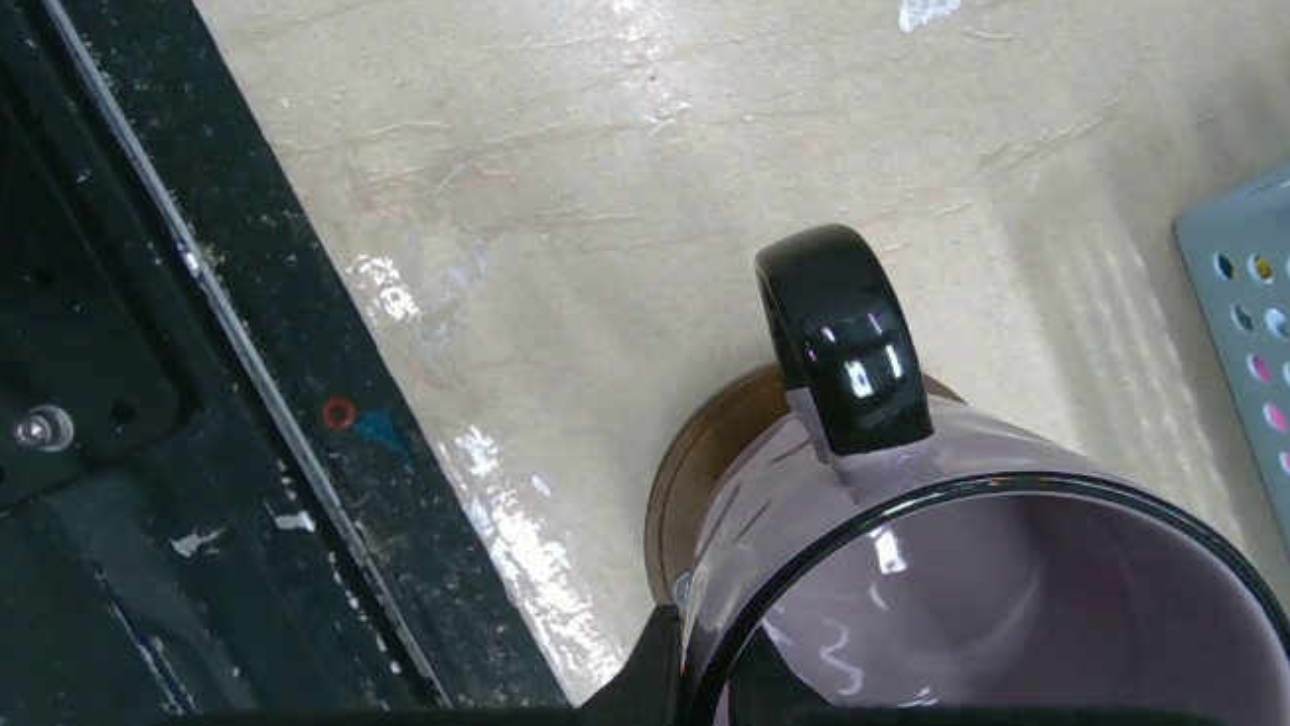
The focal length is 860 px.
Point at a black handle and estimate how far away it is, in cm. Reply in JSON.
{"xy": [845, 348], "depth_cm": 11.1}
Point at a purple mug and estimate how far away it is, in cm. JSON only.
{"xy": [955, 571], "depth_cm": 16.5}
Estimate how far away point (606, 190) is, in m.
0.238
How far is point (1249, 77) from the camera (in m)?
0.239
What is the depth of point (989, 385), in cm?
25.1
